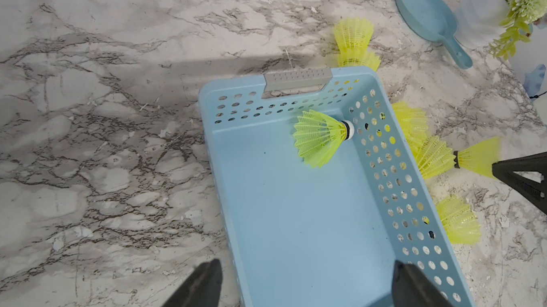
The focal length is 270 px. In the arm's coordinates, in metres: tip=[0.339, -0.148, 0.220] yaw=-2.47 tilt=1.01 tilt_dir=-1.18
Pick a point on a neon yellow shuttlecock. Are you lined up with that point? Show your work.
Neon yellow shuttlecock: at (321, 132)
Where the gripper would land, going straight down: (237, 272)
Offset right in the picture: about 0.094 m
Offset up in the picture: about 0.139 m
Picture right, in the arm's axes = (cos(yaw), sin(yaw)) = (cos(-2.47), sin(-2.47)) = (-0.783, -0.622)
Picture up, in the arm's axes = (-sin(yaw), cos(yaw)) = (0.622, -0.783)
Move = offset right * picture right + offset up * picture up = 0.094 * (-0.783, -0.622) + 0.139 * (0.622, -0.783) = (0.013, -0.167) m
Target = tip + move = (0.339, -0.148) + (0.013, -0.167) = (0.352, -0.315) m
Length of the move = sqrt(0.013^2 + (-0.167)^2) = 0.168 m
Lined up (within 0.02 m)? 0.168 >= 0.02, so no
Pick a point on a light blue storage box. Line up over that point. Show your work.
Light blue storage box: at (321, 227)
Where the gripper would land, going straight down: (237, 272)
Offset right in the picture: about 0.107 m
Offset up in the picture: about 0.043 m
Picture right, in the arm's axes = (cos(yaw), sin(yaw)) = (cos(-2.47), sin(-2.47)) = (-0.783, -0.622)
Picture up, in the arm's axes = (-sin(yaw), cos(yaw)) = (0.622, -0.783)
Move = offset right * picture right + offset up * picture up = 0.107 * (-0.783, -0.622) + 0.043 * (0.622, -0.783) = (-0.057, -0.100) m
Target = tip + move = (0.339, -0.148) + (-0.057, -0.100) = (0.282, -0.248) m
Length of the move = sqrt((-0.057)^2 + (-0.100)^2) = 0.115 m
Lined up before moving (within 0.02 m)? 0.115 >= 0.02, so no
